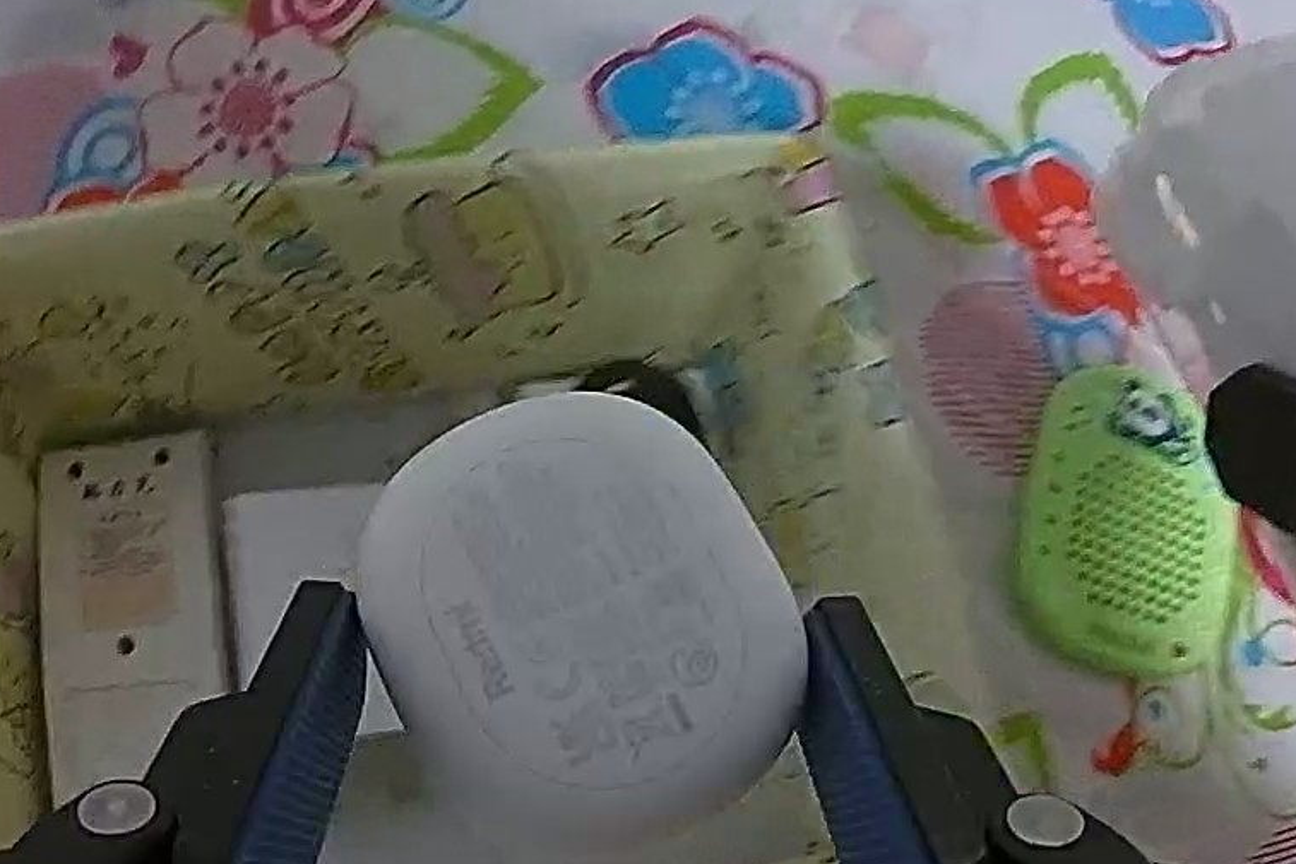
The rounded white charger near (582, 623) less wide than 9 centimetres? Yes
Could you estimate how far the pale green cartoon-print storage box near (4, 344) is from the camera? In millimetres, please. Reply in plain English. The pale green cartoon-print storage box near (4, 344) has a depth from the camera of 200 millimetres.
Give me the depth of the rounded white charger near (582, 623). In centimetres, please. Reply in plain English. The distance between the lens and the rounded white charger near (582, 623) is 10.5 centimetres.
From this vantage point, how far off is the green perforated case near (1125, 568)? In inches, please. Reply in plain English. In this image, the depth of the green perforated case near (1125, 568) is roughly 10.1 inches.
